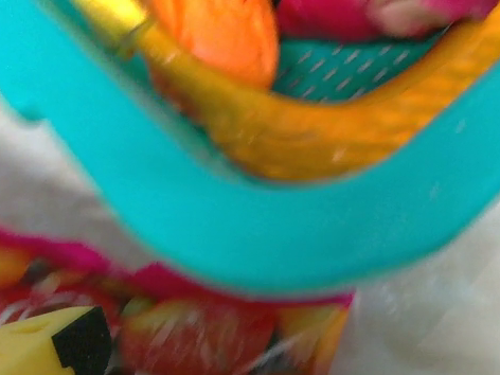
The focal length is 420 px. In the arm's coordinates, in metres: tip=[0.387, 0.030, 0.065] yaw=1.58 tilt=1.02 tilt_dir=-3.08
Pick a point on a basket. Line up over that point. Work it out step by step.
Basket: at (293, 229)
Going straight down, the gripper lands at: (311, 331)
Gap right in the picture ~ 0.001 m
Gap up in the picture ~ 0.001 m
Picture right, in the arm's axes = (cos(yaw), sin(yaw)) = (cos(1.58), sin(1.58)) = (-0.009, 1.000)
Picture up, in the arm's axes = (-sin(yaw), cos(yaw)) = (-1.000, -0.009)
Move = gap right * picture right + gap up * picture up = 0.001 * (-0.009, 1.000) + 0.001 * (-1.000, -0.009) = (-0.001, 0.001) m
Goal = tip + move = (0.387, 0.030) + (-0.001, 0.001) = (0.386, 0.031) m
Distance to move = sqrt((-0.001)**2 + 0.001**2) = 0.001 m
Lined up before moving (within 0.02 m)? 0.001 < 0.02, so yes
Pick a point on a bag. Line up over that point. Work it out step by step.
Bag: at (230, 356)
Going straight down, the gripper lands at: (311, 331)
Gap right in the picture ~ -0.023 m
Gap up in the picture ~ -0.002 m
Picture right, in the arm's axes = (cos(yaw), sin(yaw)) = (cos(1.58), sin(1.58)) = (-0.009, 1.000)
Picture up, in the arm's axes = (-sin(yaw), cos(yaw)) = (-1.000, -0.009)
Move = gap right * picture right + gap up * picture up = -0.023 * (-0.009, 1.000) + (-0.002) * (-1.000, -0.009) = (0.002, -0.023) m
Goal = tip + move = (0.387, 0.030) + (0.002, -0.023) = (0.389, 0.007) m
Distance to move = sqrt(0.002**2 + (-0.023)**2) = 0.023 m
Lined up before moving (within 0.02 m)? 0.023 >= 0.02, so no
